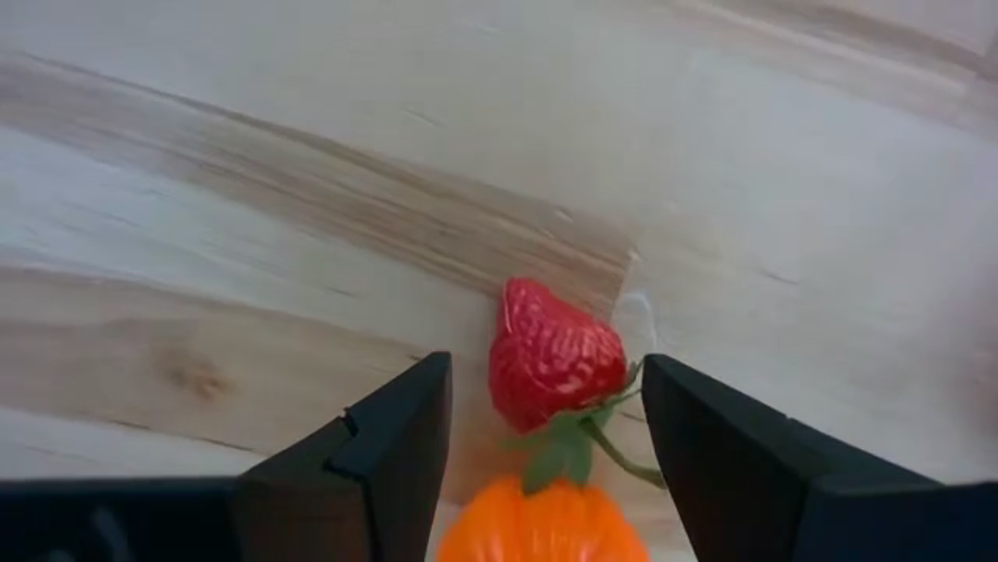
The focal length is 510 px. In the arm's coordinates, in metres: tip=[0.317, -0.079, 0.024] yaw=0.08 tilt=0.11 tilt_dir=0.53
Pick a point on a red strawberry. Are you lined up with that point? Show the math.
Red strawberry: pixel (549, 355)
Where the gripper would land: (547, 368)
Gap right in the picture ~ 0.001 m
Gap up in the picture ~ 0.002 m
Picture right, in the arm's axes = (cos(yaw), sin(yaw)) = (cos(0.08), sin(0.08)) = (0.997, 0.080)
Picture up, in the arm's axes = (-sin(yaw), cos(yaw)) = (-0.080, 0.997)
Move = gap right * picture right + gap up * picture up = 0.001 * (0.997, 0.080) + 0.002 * (-0.080, 0.997) = (0.001, 0.002) m
Goal = tip + move = (0.317, -0.079) + (0.001, 0.002) = (0.318, -0.077) m
Distance to move = sqrt(0.001**2 + 0.002**2) = 0.002 m
Lined up (within 0.02 m)? 0.002 < 0.02, so yes
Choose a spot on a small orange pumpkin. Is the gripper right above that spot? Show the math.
Small orange pumpkin: pixel (537, 529)
Where the gripper would land: (547, 368)
Gap right in the picture ~ -0.004 m
Gap up in the picture ~ -0.032 m
Picture right, in the arm's axes = (cos(yaw), sin(yaw)) = (cos(0.08), sin(0.08)) = (0.997, 0.080)
Picture up, in the arm's axes = (-sin(yaw), cos(yaw)) = (-0.080, 0.997)
Move = gap right * picture right + gap up * picture up = -0.004 * (0.997, 0.080) + (-0.032) * (-0.080, 0.997) = (-0.001, -0.032) m
Goal = tip + move = (0.317, -0.079) + (-0.001, -0.032) = (0.316, -0.111) m
Distance to move = sqrt((-0.001)**2 + (-0.032)**2) = 0.032 m
Lined up (within 0.02 m)? 0.032 >= 0.02, so no
